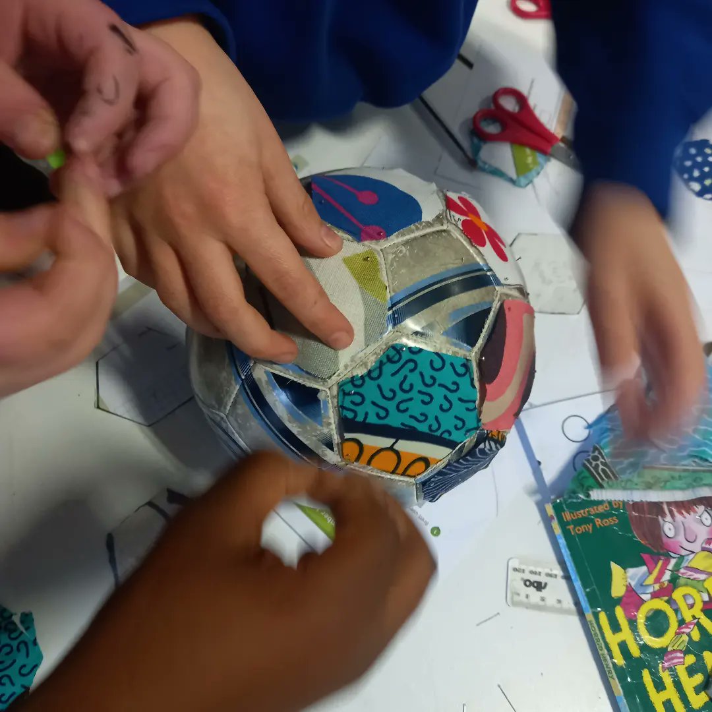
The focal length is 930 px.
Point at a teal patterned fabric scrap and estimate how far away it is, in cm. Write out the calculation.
Pixel: (415, 393)
Endpoints: (339, 388), (475, 401)
Size in the image = √((475 - 339)² + (401 - 388)²) = 137 px
Real size ≈ 7.2 cm
Depth = focal length × real size / size in the image = 930 × 7.2 / 137 = 48.9 cm
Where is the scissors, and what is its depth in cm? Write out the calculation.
Pixel: (521, 127)
Endpoints: (480, 109), (577, 161)
Size in the image = √((577 - 480)² + (161 - 109)²) = 110 px
Real size ≈ 8.8 cm
Depth = focal length × real size / size in the image = 930 × 8.8 / 110 = 74.4 cm
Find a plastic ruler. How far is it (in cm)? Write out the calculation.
Pixel: (540, 587)
Endpoints: (507, 575), (578, 602)
Size in the image = √((578 - 507)² + (602 - 575)²) = 76 px
Real size ≈ 5.1 cm
Depth = focal length × real size / size in the image = 930 × 5.1 / 76 = 62.4 cm
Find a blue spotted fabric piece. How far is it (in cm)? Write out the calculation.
Pixel: (364, 206)
Endpoints: (311, 193), (420, 219)
Size in the image = √((420 - 311)² + (219 - 193)²) = 112 px
Real size ≈ 6.2 cm
Depth = focal length × real size / size in the image = 930 × 6.2 / 112 = 51.5 cm
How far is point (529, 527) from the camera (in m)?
0.635
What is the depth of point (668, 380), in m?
0.433
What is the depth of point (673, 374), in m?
0.431
